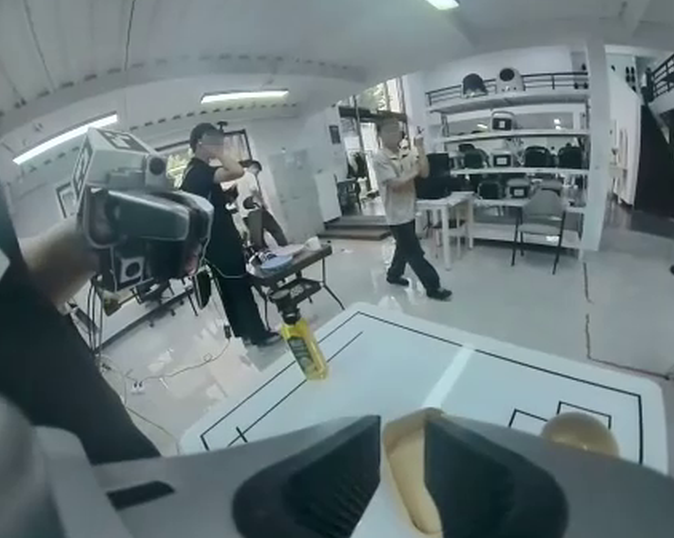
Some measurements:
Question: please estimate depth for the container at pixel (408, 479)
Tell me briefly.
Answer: It's 0.26m away.

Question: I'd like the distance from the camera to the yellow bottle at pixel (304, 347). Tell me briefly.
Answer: Around 0.47m.

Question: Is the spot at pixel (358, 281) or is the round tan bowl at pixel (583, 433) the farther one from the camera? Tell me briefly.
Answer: The spot at pixel (358, 281), I'd say.

